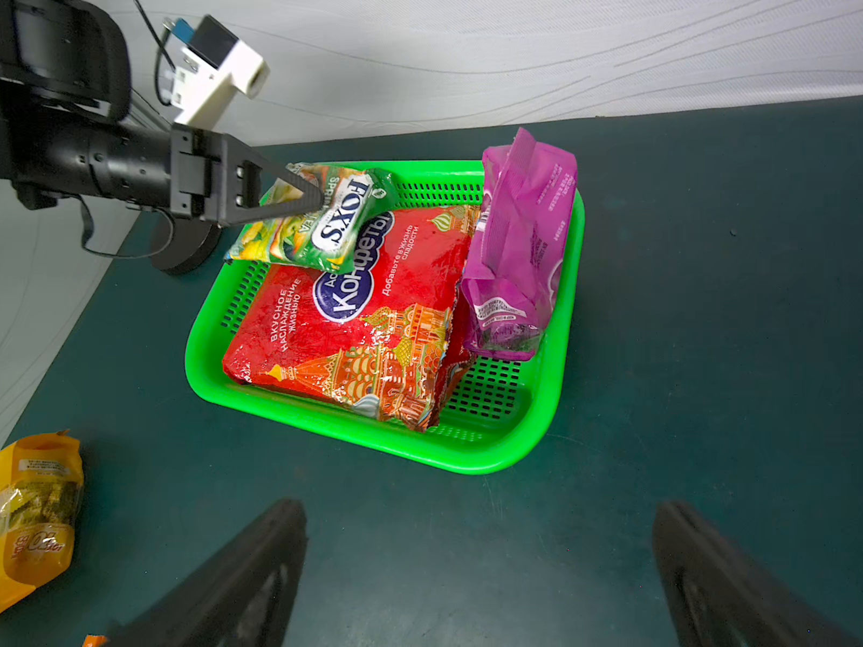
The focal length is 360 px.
As the image shows it, is the red bag near <340, 338> left or right of the purple bag near <513, 268>?
Left.
What 3D move in camera directions (left/right, up/down, forward/back) takes the red bag near <340, 338> to the position of the basket near <499, 412>? Report lengths in millimetres.
Right 153 millimeters, then down 72 millimeters, then forward 27 millimeters.
Toward the basket near <499, 412> in the image: is the purple bag near <513, 268> moved up or down?
Down.
